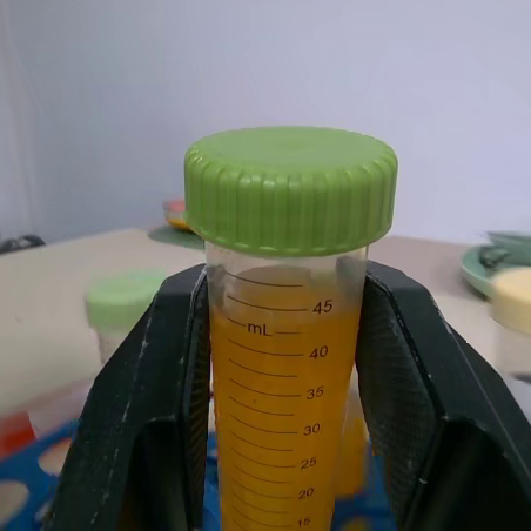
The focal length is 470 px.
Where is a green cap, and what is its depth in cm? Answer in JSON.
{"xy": [289, 190], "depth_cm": 6.3}
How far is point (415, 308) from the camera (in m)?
0.073
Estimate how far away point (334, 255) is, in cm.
6.9
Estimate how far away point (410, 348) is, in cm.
6.6
